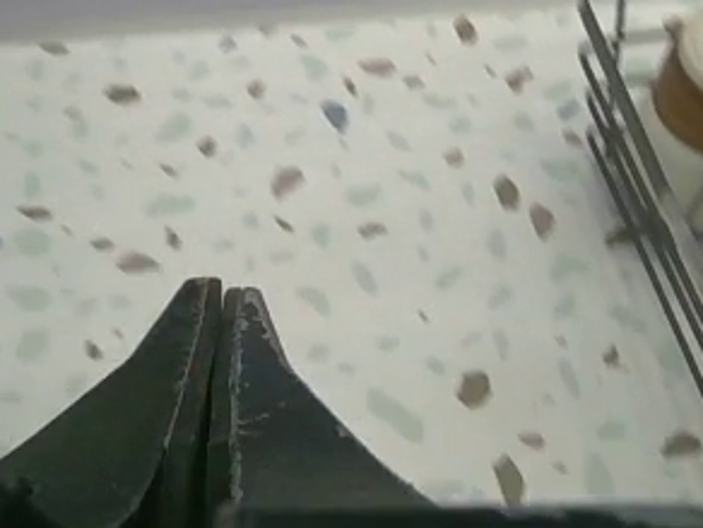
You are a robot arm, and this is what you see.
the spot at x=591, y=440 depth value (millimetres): 433
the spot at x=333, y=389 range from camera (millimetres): 440
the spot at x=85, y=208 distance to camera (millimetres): 486
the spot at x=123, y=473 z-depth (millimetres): 80
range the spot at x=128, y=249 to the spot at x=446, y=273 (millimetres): 160
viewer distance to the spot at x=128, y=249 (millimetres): 473
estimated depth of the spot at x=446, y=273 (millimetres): 474
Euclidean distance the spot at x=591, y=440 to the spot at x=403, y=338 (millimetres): 93
